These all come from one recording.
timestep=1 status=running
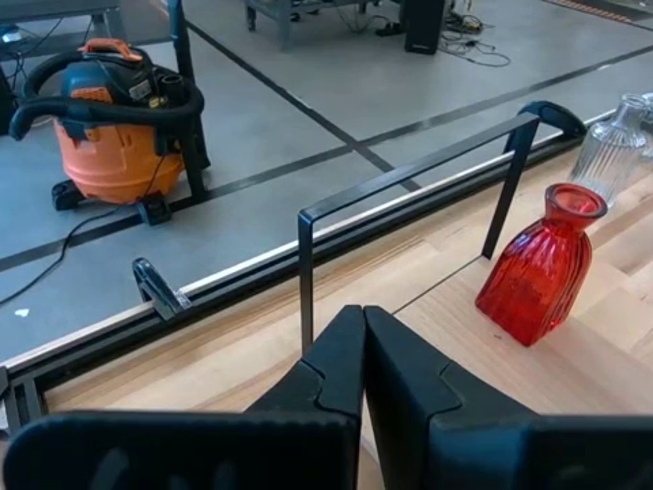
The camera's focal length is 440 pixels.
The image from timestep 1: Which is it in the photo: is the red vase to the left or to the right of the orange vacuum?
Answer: right
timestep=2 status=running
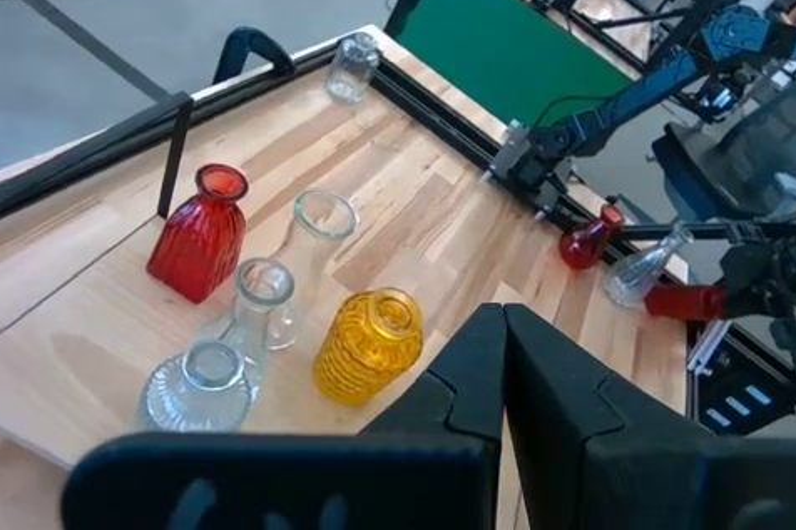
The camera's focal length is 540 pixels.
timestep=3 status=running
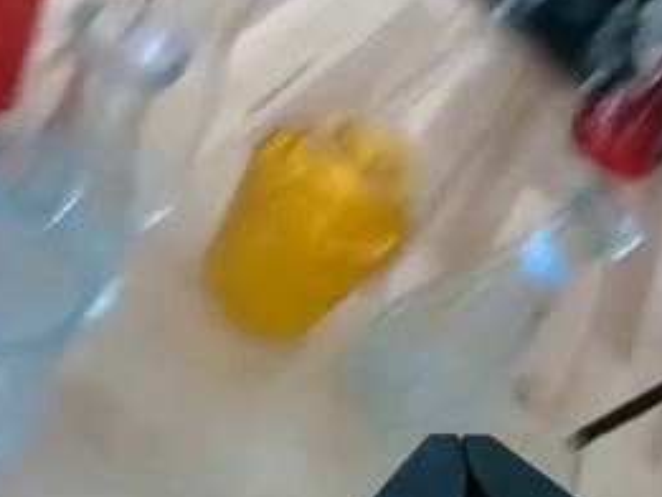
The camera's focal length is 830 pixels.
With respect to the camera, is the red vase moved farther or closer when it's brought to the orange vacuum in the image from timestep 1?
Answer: farther
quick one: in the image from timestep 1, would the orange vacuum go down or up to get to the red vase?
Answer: down
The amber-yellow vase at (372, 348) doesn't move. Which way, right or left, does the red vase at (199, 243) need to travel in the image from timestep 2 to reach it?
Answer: right
